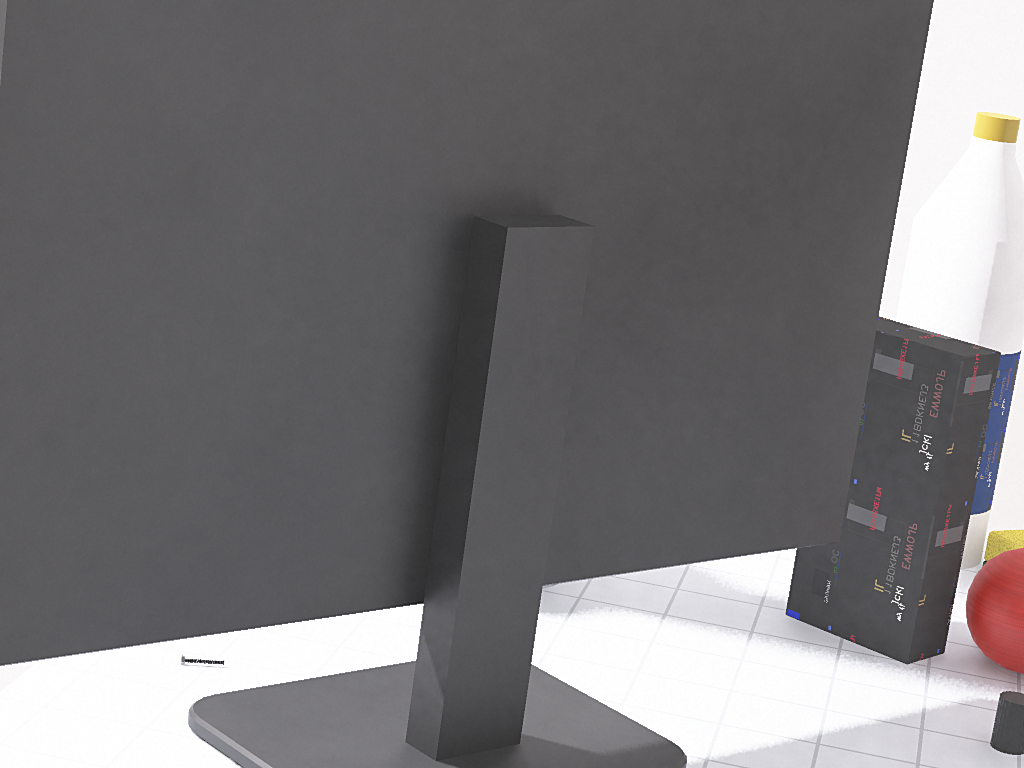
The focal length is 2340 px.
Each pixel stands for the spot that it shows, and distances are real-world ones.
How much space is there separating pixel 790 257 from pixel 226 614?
1.247ft

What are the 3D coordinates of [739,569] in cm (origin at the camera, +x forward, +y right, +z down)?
(156.1, 15.2, 12.4)

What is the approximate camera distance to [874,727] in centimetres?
131.2

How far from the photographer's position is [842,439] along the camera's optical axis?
1.338 metres

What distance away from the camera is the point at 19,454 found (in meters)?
0.988

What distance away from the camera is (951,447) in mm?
1391

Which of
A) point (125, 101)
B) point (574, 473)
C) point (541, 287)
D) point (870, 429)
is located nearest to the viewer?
point (125, 101)

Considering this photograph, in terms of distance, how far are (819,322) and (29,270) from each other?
0.495 meters

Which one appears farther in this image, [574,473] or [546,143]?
[574,473]

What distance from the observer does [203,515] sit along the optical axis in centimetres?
105.9

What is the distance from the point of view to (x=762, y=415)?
128.8cm

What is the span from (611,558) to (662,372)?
103mm

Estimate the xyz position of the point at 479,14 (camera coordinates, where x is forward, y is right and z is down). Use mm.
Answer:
(1084, -15, -171)

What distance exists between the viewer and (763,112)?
1.223 meters

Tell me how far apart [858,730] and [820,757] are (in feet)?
0.178

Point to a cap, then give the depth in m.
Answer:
[1009, 724], 1.296 m

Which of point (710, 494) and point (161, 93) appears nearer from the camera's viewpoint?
point (161, 93)

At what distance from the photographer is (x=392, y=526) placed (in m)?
1.135
